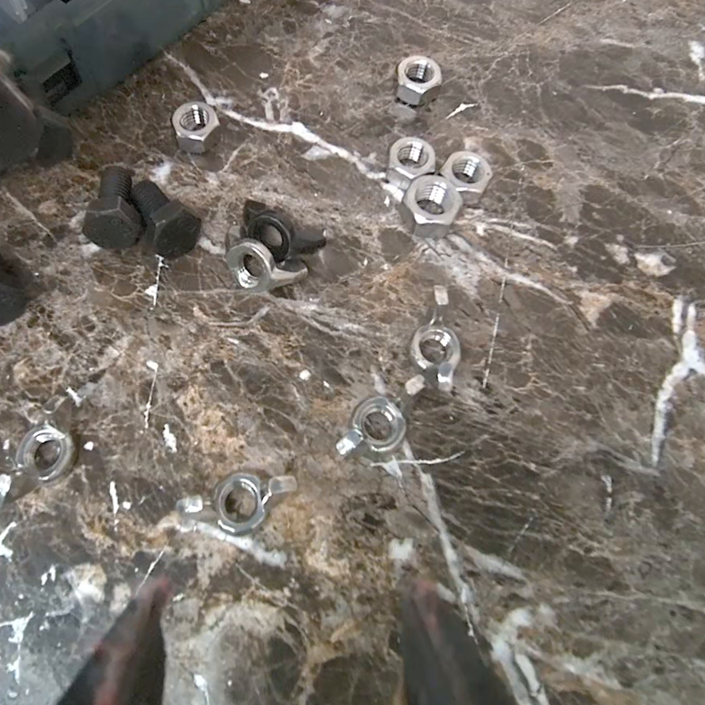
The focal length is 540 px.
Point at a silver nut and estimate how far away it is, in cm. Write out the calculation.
Position in the image: (429, 205)
Edge pixels: (415, 234), (444, 177)
Apparent size = sqrt((444 - 415)^2 + (234 - 177)^2) = 64 px
Actual size: about 2.7 cm
Depth = focal length * actual size / apparent size = 540 * 2.7 / 64 = 22.8 cm
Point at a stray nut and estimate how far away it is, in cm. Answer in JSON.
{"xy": [196, 119], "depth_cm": 26.4}
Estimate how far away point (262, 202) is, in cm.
24.6
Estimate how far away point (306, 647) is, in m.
0.17
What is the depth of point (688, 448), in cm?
20.0
